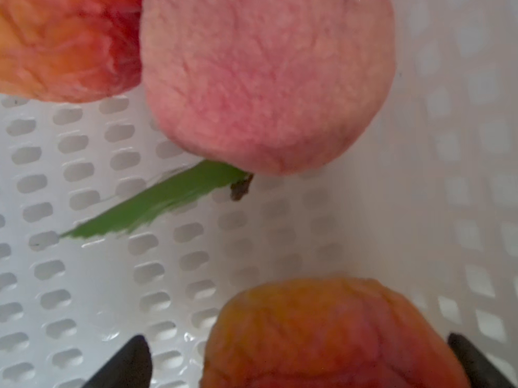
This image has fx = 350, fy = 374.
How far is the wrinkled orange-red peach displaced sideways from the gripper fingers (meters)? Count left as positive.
-0.006
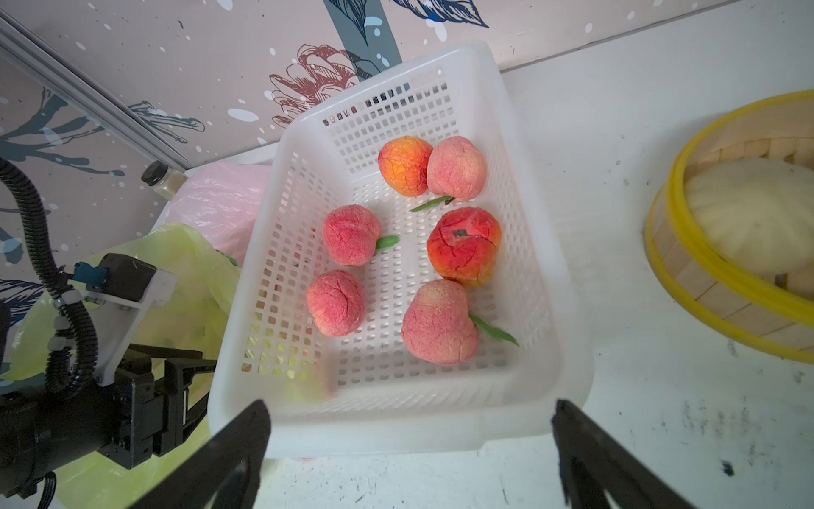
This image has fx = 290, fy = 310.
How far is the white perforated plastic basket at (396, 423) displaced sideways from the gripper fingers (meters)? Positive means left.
0.008
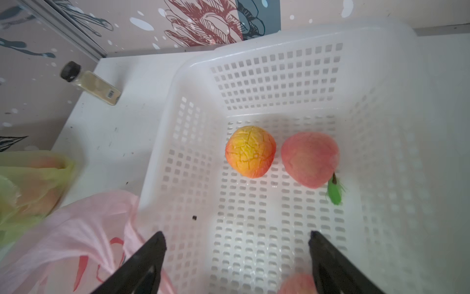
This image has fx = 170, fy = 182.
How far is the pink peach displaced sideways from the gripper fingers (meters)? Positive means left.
-0.078
